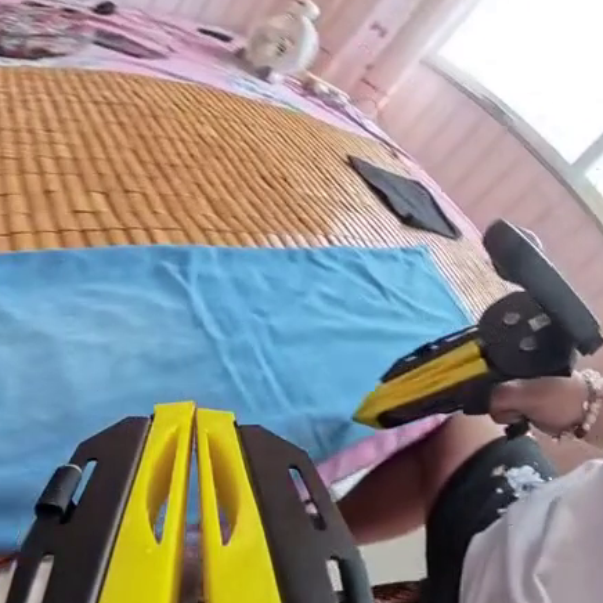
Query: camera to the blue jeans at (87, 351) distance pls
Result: Its depth is about 271 mm.
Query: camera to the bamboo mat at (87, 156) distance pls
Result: Its depth is about 487 mm.
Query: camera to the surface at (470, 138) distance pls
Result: Its depth is about 1889 mm.
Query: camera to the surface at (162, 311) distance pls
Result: Its depth is about 343 mm.
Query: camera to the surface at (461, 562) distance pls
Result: Its depth is about 346 mm.
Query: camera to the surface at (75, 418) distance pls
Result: Its depth is about 229 mm.
